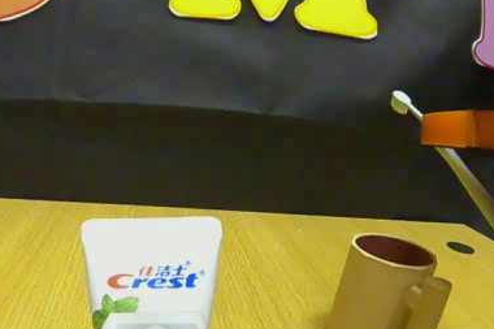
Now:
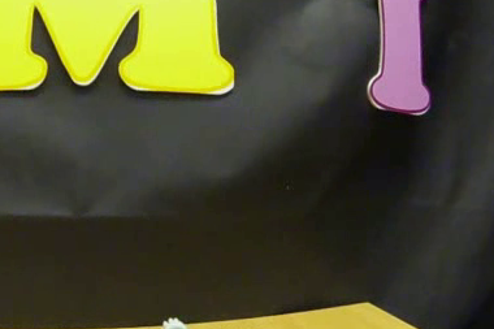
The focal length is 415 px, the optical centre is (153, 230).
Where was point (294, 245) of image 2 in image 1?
[413, 162]
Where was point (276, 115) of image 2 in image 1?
[406, 58]
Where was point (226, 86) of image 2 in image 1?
[372, 33]
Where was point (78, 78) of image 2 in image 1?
[265, 15]
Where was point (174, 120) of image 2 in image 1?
[333, 53]
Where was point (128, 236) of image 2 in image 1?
[297, 137]
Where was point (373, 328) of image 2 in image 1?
[468, 238]
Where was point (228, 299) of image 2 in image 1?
[363, 199]
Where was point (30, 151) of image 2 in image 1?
[229, 66]
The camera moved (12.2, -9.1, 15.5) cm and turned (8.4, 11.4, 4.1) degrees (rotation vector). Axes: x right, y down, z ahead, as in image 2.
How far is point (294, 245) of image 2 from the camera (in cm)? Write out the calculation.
Same point in image 1: (413, 162)
Lens distortion: too large to triangulate
Estimated depth ≈ 56.9 cm
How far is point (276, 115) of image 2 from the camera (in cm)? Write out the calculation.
Same point in image 1: (406, 58)
Lens distortion: too large to triangulate
Estimated depth ≈ 52.0 cm
